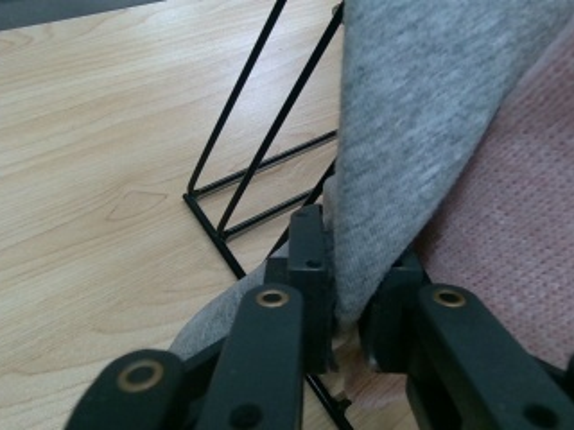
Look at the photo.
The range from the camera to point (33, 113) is 23cm.
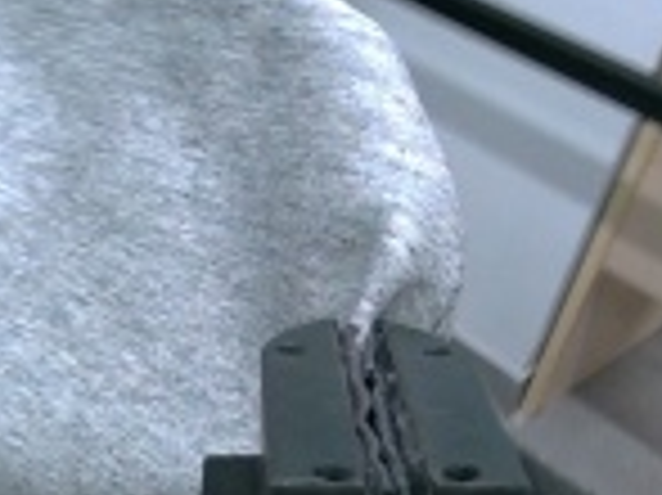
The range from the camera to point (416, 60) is 169cm.
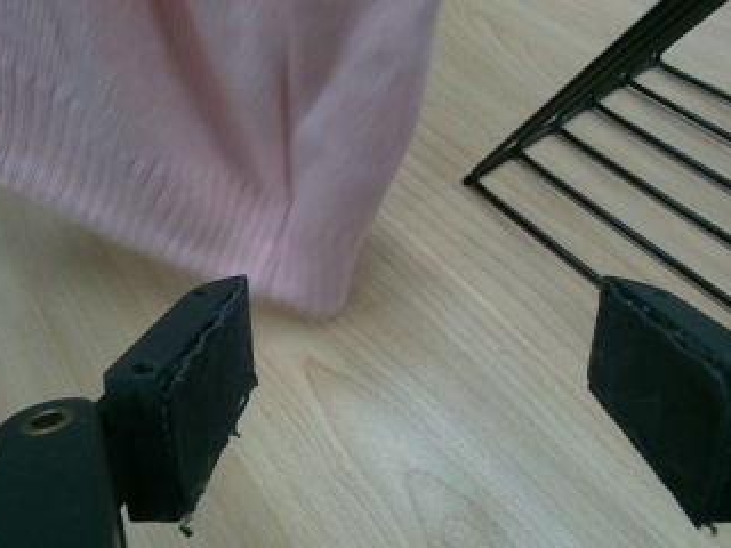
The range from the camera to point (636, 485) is 17cm.
